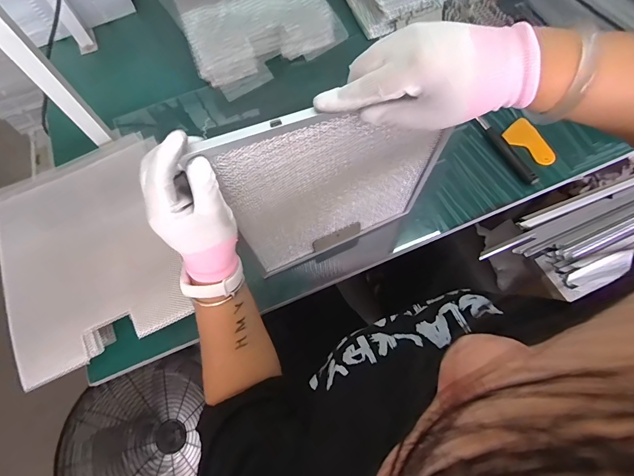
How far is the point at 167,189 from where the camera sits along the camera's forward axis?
0.29 metres

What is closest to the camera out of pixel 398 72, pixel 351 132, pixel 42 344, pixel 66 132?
pixel 398 72

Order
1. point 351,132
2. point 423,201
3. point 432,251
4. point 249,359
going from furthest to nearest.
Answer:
point 423,201, point 432,251, point 249,359, point 351,132

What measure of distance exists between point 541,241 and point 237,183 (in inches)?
27.00

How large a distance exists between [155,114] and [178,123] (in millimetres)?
68

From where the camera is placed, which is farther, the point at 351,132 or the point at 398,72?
the point at 351,132

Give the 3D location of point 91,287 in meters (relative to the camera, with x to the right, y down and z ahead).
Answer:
(-0.367, 0.080, 0.573)

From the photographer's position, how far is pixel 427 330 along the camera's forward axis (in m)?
0.36

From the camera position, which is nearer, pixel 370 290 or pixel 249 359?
pixel 249 359

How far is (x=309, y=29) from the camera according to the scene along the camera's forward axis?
71.1 centimetres

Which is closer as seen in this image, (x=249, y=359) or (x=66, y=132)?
(x=249, y=359)

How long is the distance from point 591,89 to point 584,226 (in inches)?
21.43

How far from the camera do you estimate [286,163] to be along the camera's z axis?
356mm

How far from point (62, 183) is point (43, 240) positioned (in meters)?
0.10

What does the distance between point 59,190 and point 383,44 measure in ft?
1.90

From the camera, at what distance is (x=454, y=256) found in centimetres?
110.3

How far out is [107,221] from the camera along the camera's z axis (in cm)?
60.6

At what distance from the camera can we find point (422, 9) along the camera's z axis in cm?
74.3

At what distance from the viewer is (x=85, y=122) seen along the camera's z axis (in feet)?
2.01

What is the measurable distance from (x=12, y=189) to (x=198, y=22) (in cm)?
47.8

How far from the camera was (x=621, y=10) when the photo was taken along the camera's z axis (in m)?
0.56

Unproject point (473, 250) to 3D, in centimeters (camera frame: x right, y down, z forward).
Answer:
(57.1, 4.7, 128.1)

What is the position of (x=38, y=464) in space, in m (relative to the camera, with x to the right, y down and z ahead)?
(-1.028, 0.836, 1.301)
